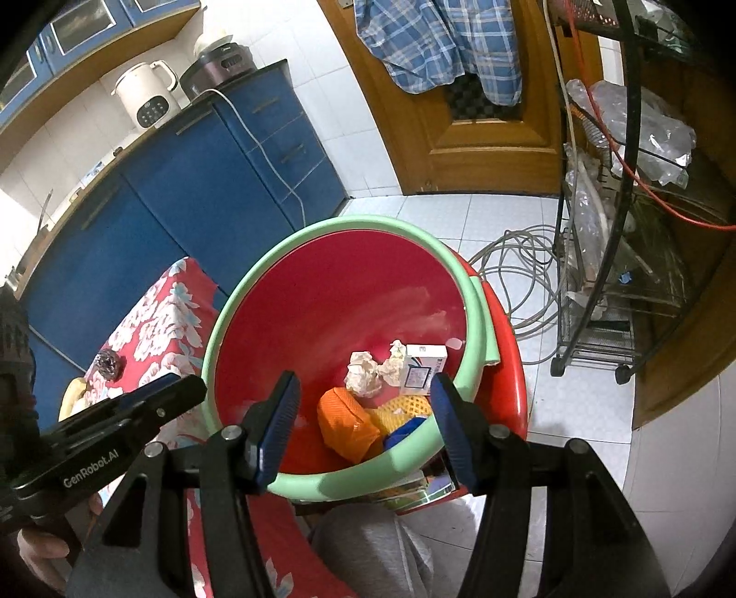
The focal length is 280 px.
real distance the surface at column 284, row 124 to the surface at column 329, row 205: 0.436 metres.
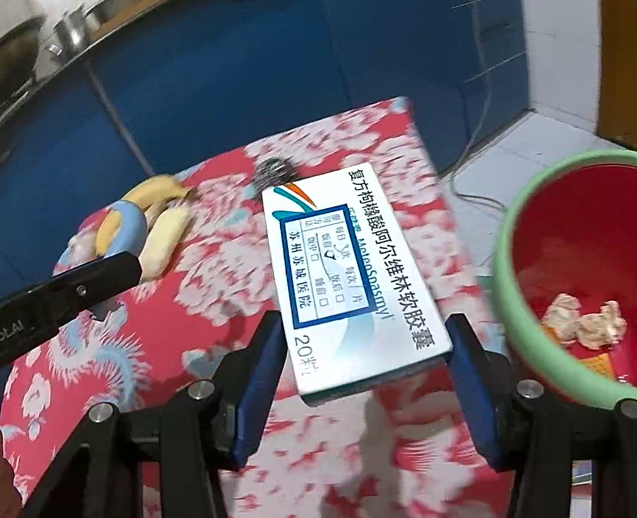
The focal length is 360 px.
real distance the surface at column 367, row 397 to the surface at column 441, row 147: 0.971 metres.
